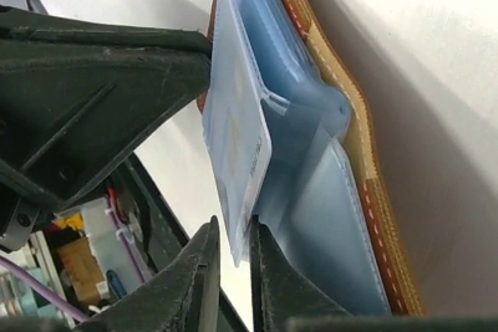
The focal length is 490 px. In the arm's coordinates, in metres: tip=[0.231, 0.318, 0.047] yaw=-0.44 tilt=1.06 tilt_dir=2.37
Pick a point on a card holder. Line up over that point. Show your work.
Card holder: at (303, 194)
Where the gripper would land: (237, 232)
Offset right in the image ≈ 0.028 m
Offset up in the image ≈ 0.031 m
Image right, in the arm's axes = (cos(yaw), sin(yaw)) = (cos(-0.44), sin(-0.44)) = (0.905, -0.426)
Image up, in the arm's axes = (-sin(yaw), cos(yaw)) = (0.426, 0.905)
Move = offset right × image right + offset up × image up = 0.028 × (0.905, -0.426) + 0.031 × (0.426, 0.905) = (0.039, 0.016) m
New position = tip + move = (0.231, 0.318) + (0.039, 0.016) = (0.270, 0.334) m
Distance to move = √(0.039² + 0.016²) = 0.042 m
Lined up before the move (within 0.02 m)? 0.042 ≥ 0.02, so no
